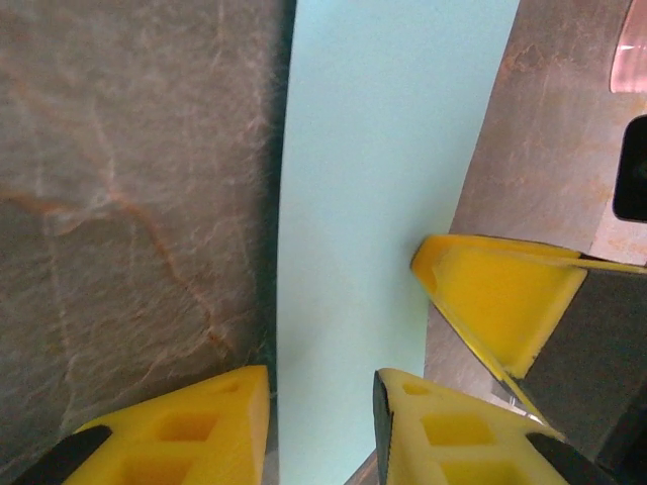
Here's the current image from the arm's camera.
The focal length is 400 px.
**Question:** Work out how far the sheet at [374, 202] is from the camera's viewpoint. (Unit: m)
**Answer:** 0.114

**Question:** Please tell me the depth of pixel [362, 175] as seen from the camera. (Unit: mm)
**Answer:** 106

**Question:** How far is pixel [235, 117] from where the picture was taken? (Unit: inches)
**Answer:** 2.9

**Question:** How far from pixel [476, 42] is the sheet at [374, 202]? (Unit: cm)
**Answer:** 6.8

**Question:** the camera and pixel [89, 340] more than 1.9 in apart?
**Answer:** yes

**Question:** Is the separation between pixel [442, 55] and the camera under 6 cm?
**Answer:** no

